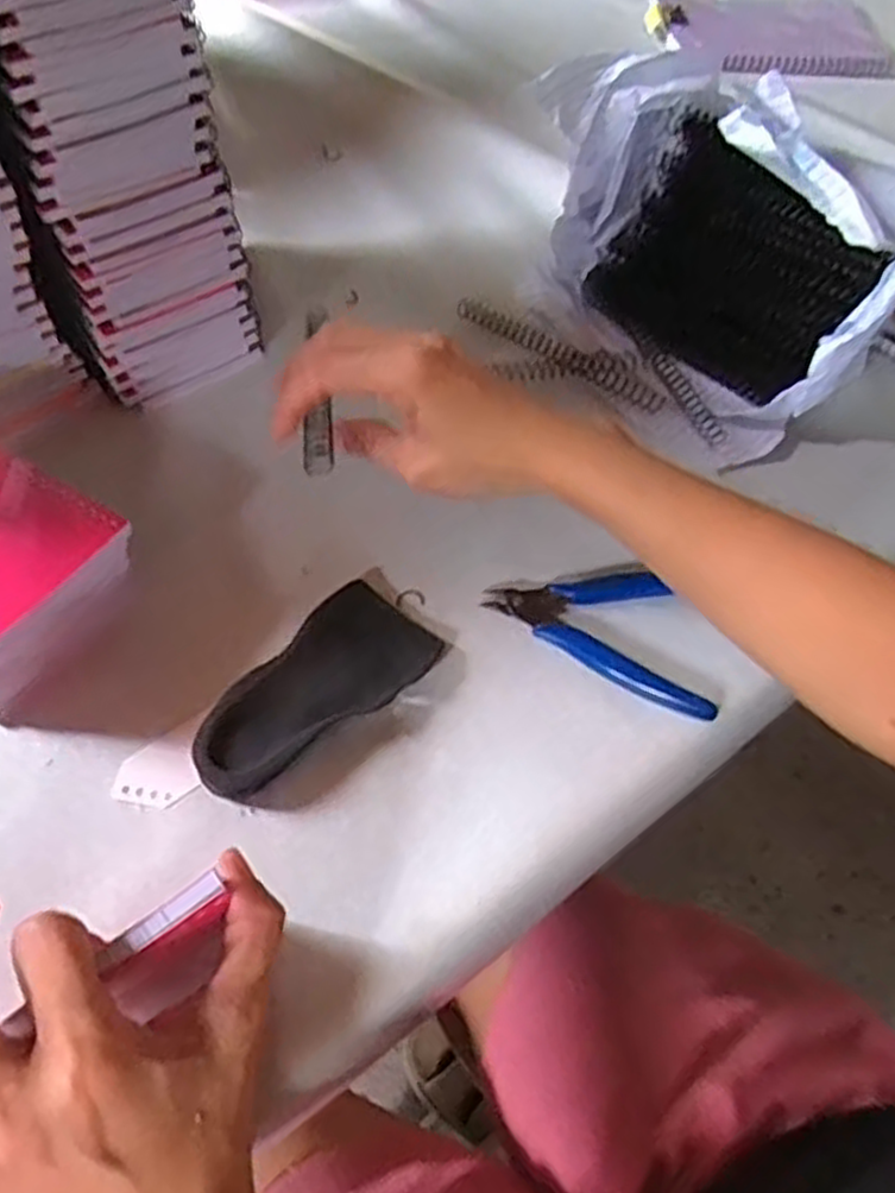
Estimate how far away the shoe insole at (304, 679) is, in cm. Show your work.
Opposite edges: (207, 791), (403, 610)
Physical size ≈ 12.4 cm
Size in pixels = √((403 - 207)² + (791 - 610)²) = 267 px
Focal length ≈ 880 px
Depth = focal length × physical size / size in pixels = 880 × 12.4 / 267 = 40.9 cm
